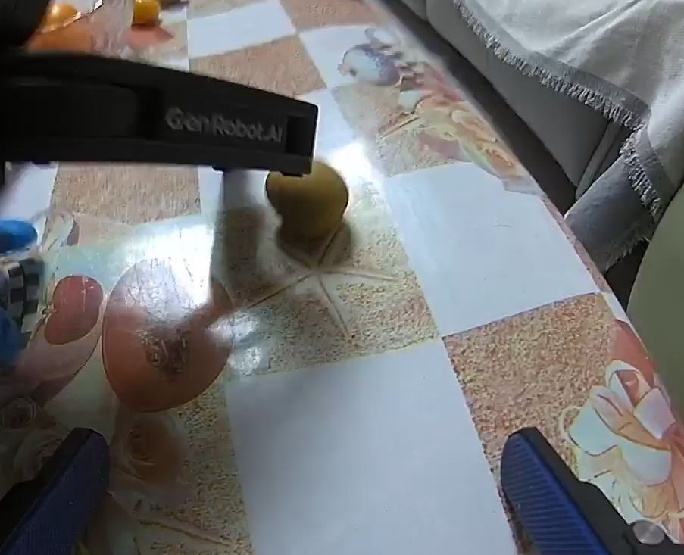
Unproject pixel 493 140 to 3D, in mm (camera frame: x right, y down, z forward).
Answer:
(64, -57, 182)

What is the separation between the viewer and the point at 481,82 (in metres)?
1.119

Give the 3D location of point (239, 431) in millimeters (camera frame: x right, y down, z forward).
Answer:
(-25, 39, 110)

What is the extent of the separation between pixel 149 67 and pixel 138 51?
207mm

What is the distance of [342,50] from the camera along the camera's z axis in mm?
221

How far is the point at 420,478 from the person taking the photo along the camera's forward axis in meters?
0.103

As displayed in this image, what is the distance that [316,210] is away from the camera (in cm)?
14.0

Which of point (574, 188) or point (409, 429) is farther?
point (574, 188)

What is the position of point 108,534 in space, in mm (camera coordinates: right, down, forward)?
(-56, 63, 91)

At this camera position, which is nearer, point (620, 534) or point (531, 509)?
point (620, 534)

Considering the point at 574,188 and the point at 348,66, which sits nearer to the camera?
the point at 348,66

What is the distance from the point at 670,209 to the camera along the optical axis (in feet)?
1.742

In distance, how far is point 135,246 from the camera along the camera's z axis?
0.145 m

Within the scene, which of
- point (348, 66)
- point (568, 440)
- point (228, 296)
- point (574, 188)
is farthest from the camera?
point (574, 188)

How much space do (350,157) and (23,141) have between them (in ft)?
0.409

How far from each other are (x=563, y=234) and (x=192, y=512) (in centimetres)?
14.6

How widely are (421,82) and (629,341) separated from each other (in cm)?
14.6

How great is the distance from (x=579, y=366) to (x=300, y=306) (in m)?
0.083

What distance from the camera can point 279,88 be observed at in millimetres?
201

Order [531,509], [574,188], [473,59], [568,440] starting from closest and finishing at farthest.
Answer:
[531,509]
[568,440]
[574,188]
[473,59]

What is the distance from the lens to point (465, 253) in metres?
0.144

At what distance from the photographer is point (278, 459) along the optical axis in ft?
0.348

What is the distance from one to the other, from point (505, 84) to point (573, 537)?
1.025m
